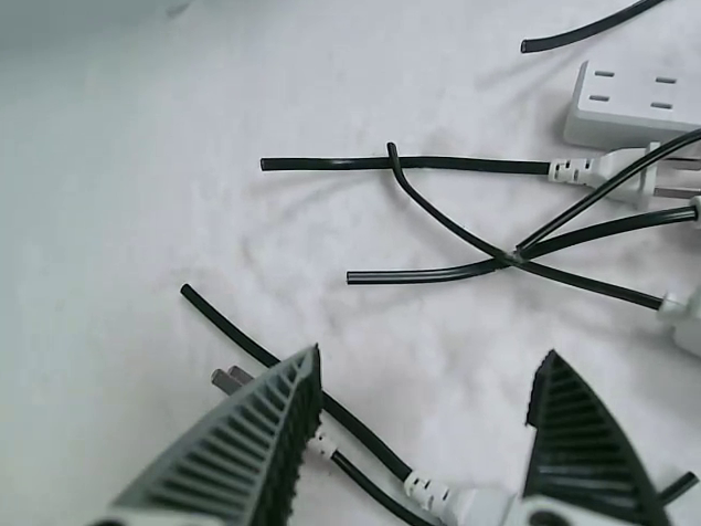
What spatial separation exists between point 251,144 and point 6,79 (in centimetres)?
21.1

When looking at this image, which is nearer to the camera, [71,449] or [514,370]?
[514,370]

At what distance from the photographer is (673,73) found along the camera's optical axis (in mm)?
186

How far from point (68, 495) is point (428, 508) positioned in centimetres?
14.8

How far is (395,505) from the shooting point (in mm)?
169

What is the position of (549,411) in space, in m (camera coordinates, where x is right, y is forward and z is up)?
(0.040, 0.100, -0.030)

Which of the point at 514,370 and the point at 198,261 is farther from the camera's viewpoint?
the point at 198,261

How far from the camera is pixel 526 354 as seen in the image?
0.591ft

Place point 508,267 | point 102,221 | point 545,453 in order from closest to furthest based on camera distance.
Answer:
point 545,453 < point 508,267 < point 102,221

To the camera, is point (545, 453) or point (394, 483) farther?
point (394, 483)

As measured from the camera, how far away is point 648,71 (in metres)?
0.189

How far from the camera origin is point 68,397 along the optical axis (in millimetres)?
223

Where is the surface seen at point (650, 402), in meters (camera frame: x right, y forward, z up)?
(0.099, 0.164, -0.046)

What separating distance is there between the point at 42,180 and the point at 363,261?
201 millimetres

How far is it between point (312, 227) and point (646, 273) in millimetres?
133

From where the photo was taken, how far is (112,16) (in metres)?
0.336

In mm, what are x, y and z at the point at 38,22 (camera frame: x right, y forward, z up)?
(-225, 359, 173)

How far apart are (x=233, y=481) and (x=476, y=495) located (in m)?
0.101

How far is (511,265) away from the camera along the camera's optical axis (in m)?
0.190

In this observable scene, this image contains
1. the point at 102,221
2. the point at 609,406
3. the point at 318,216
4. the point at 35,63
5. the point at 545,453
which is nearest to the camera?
the point at 545,453

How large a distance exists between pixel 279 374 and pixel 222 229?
0.473ft

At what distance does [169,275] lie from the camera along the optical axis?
23.5cm

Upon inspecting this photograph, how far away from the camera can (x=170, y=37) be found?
309mm
